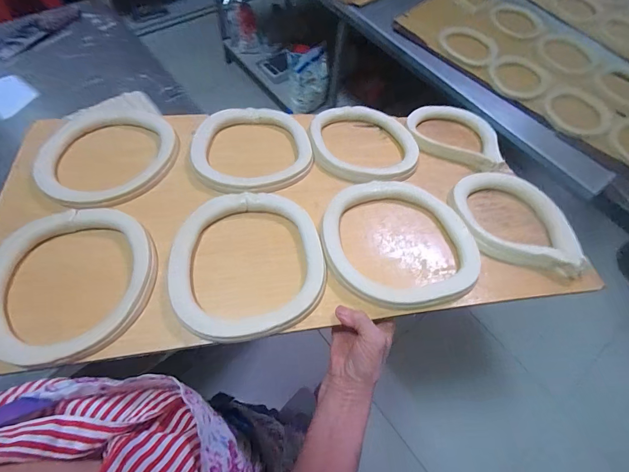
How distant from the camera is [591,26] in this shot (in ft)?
3.909

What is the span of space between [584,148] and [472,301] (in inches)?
32.14

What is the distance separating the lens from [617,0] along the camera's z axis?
127.5 centimetres

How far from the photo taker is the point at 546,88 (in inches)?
38.34

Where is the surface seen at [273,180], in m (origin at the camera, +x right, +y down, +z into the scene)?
(-0.059, -0.080, 0.474)

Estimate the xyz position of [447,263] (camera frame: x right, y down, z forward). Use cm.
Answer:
(17.3, 3.6, 42.0)

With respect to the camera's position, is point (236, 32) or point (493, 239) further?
point (236, 32)

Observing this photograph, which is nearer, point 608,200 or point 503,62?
point 503,62

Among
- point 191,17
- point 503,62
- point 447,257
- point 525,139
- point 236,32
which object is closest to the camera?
point 447,257

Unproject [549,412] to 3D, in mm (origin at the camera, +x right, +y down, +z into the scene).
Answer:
(1164, 872, 1605)

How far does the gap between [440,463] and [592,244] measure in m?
1.446

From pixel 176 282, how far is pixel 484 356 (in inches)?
73.34

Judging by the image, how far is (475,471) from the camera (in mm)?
1690

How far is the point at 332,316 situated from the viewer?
379 millimetres

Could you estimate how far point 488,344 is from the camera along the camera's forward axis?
176.9 centimetres

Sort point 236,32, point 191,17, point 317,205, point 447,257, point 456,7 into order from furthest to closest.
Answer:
point 191,17, point 236,32, point 456,7, point 317,205, point 447,257

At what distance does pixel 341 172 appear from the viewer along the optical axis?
0.498 metres

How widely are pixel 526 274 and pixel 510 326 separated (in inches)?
62.15

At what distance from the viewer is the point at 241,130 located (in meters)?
0.555

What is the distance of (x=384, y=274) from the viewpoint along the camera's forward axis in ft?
1.327

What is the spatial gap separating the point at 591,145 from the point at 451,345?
1.312m

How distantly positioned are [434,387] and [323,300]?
181.8 cm

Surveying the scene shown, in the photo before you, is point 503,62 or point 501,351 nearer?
point 503,62
